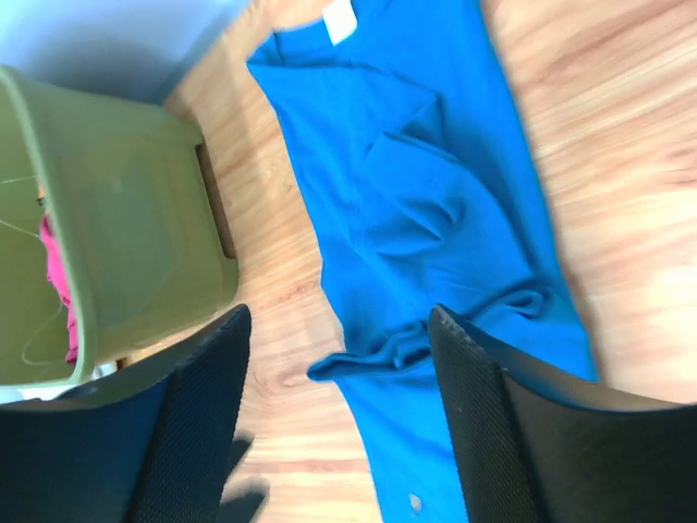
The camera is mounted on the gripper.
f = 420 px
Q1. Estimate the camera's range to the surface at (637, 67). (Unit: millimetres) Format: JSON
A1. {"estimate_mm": 222}

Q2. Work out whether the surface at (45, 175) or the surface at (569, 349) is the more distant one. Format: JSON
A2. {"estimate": "surface at (45, 175)"}

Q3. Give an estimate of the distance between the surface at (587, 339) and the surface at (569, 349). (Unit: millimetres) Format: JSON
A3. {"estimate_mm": 12}

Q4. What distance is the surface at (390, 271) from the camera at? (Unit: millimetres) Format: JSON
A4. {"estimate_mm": 296}

